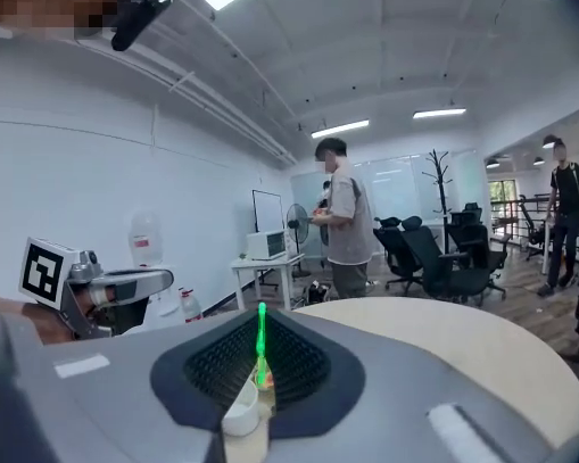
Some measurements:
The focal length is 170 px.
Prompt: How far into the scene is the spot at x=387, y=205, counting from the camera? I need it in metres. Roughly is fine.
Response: 4.03

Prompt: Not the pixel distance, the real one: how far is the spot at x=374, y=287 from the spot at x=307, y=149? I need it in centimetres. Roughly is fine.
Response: 378

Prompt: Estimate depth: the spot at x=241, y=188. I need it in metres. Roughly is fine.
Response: 2.99

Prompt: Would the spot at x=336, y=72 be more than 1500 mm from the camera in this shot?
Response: Yep

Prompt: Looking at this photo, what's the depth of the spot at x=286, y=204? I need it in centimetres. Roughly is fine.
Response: 465

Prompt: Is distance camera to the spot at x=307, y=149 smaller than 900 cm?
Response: Yep

